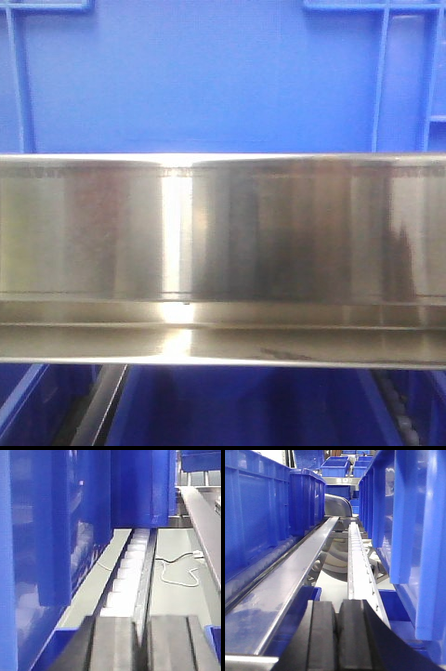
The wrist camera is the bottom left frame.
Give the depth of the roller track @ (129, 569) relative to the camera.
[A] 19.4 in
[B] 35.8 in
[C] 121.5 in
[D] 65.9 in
A
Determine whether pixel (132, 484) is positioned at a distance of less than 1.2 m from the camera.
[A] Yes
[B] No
A
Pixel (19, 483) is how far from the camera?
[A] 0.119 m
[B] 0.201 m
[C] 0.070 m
B
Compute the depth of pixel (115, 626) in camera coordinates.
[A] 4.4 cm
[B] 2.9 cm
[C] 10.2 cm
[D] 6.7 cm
C
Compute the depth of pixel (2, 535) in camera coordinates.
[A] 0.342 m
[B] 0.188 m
B
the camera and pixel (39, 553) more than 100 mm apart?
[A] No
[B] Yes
B
